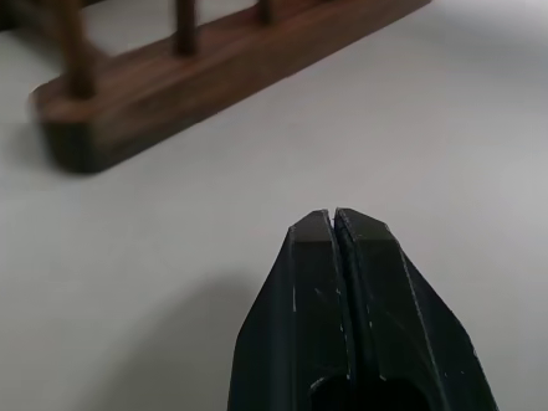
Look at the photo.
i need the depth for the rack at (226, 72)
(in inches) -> about 6.7 in
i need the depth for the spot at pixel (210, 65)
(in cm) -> about 16.2 cm
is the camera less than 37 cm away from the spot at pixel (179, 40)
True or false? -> true
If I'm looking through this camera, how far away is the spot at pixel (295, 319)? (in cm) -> about 6.4 cm
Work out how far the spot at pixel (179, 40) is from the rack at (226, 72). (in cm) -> about 1.9 cm
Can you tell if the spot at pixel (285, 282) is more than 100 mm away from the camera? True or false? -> false
